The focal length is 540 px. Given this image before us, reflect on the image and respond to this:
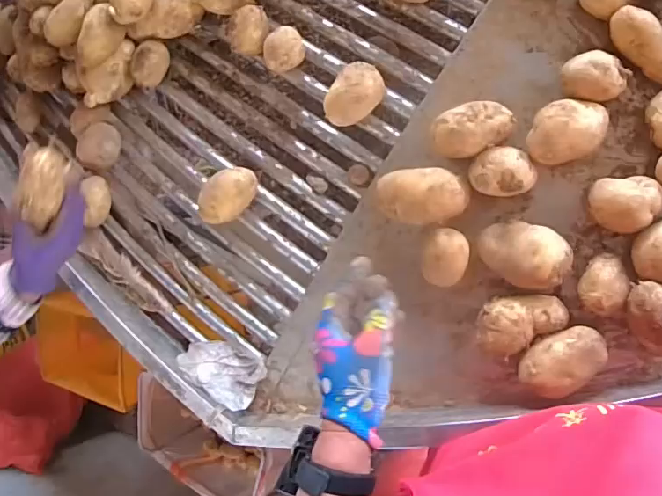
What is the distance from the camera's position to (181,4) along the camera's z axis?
1.967 ft

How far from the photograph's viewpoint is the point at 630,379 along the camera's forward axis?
0.48m

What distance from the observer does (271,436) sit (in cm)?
56.7

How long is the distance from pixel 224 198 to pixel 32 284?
0.851ft

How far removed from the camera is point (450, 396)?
0.56 meters

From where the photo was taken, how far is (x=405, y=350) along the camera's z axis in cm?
57.2

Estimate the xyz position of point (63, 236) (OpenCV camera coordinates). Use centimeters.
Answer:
(-30.1, -0.3, 55.2)

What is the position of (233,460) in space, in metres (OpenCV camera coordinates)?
(-0.226, 0.454, 1.089)

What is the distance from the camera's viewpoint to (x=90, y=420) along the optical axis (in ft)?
5.67

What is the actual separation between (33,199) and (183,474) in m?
0.66

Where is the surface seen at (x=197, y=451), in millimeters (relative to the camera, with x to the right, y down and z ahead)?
(-296, 427, 1063)

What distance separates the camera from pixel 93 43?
0.58m

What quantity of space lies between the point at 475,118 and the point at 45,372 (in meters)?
1.06

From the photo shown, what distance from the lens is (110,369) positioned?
1.11 meters

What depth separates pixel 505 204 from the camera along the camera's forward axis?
1.703 feet
